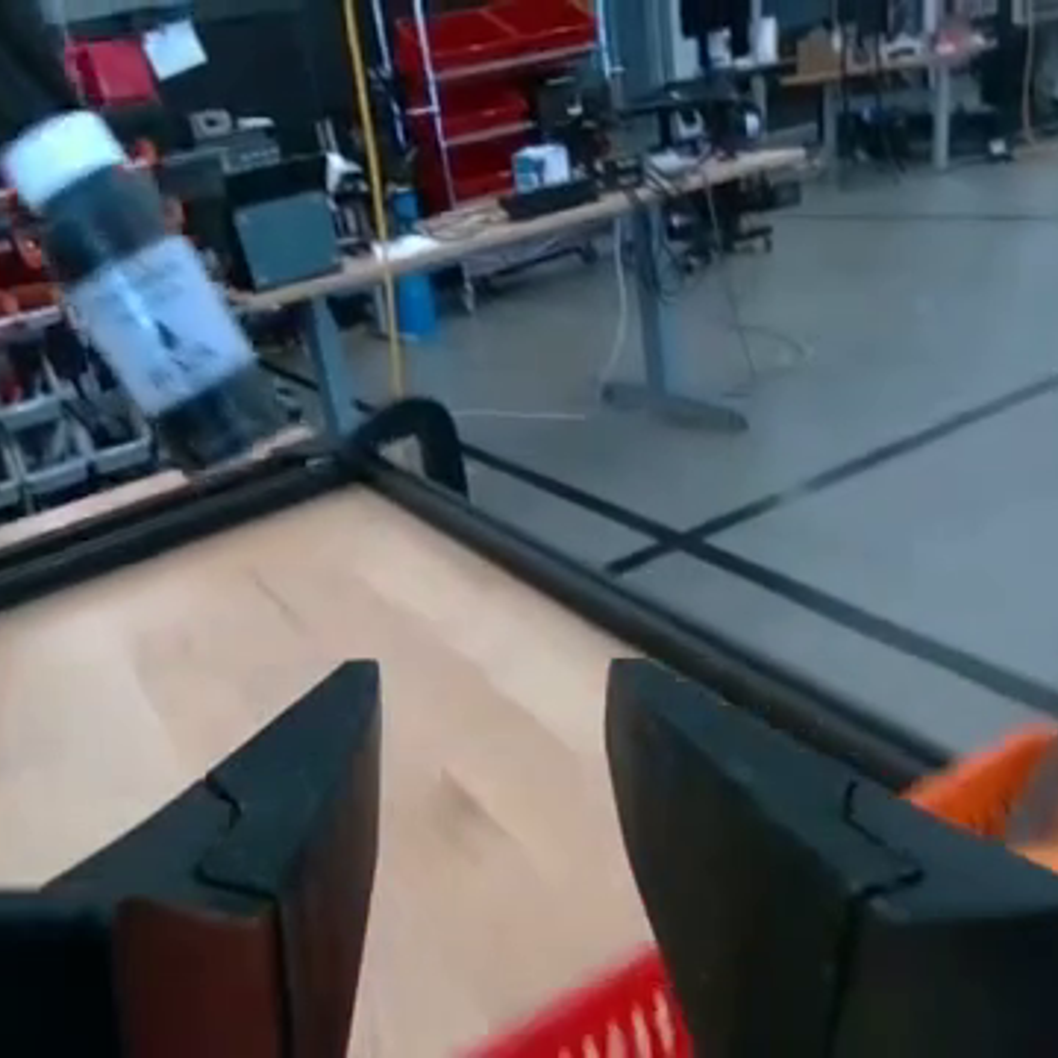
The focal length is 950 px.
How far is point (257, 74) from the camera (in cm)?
455.9
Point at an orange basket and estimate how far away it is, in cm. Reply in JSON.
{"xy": [618, 1015], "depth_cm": 22.3}
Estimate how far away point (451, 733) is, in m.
0.415
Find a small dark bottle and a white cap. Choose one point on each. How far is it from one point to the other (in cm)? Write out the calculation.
Small dark bottle: pixel (148, 310), depth ~ 24.3 cm
White cap: pixel (63, 148), depth ~ 23.4 cm
Offset in the image plane ~ 4.2 cm
Depth offset = 24.3 - 23.4 = 0.9 cm
Distance = sqrt(offset in the image plane**2 + depth offset**2) = sqrt(4.2**2 + 0.9**2) = 4.3 cm
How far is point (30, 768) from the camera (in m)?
0.457
